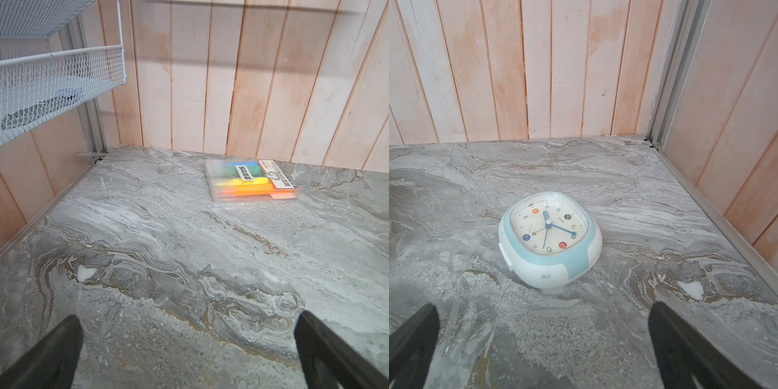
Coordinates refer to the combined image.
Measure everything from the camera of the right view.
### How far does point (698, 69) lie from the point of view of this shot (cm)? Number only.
41.7

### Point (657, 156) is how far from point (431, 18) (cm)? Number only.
46.0

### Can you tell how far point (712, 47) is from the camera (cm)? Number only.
38.8

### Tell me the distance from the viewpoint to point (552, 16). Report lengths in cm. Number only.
36.8

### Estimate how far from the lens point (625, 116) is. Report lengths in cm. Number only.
49.8

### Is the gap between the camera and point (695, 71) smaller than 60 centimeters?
yes

